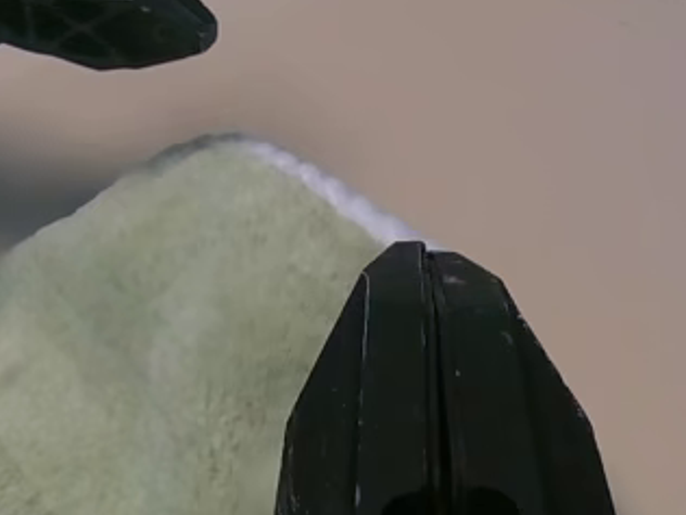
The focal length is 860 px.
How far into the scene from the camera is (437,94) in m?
0.32

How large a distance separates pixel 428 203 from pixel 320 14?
0.14m

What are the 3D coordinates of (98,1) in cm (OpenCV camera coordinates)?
(-5.4, -5.6, 18.4)

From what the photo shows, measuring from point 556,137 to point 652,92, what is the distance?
0.159 ft

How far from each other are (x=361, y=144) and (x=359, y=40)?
74 millimetres

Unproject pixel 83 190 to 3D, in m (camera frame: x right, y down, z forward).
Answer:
(-0.086, -0.023, 0.282)

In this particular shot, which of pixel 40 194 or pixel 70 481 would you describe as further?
pixel 40 194

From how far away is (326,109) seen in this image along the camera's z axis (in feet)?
1.03

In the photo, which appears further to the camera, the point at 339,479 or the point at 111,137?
the point at 111,137

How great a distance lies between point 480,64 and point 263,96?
0.283ft

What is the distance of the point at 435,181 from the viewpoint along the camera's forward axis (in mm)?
279

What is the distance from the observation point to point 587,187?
0.901 ft

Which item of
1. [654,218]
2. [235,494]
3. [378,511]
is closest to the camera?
[378,511]

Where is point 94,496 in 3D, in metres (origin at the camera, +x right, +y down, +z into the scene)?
(-0.052, 0.050, 0.181)

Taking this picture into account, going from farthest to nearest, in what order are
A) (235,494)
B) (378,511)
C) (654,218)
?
(654,218) → (235,494) → (378,511)

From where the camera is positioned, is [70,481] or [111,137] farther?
[111,137]

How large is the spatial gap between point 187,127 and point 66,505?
0.16 meters

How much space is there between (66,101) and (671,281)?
225mm

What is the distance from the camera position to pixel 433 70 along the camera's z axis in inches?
13.03

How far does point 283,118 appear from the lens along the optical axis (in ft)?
1.02

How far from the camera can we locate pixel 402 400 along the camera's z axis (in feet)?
0.29

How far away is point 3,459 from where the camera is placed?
19.3cm

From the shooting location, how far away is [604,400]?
0.21 metres
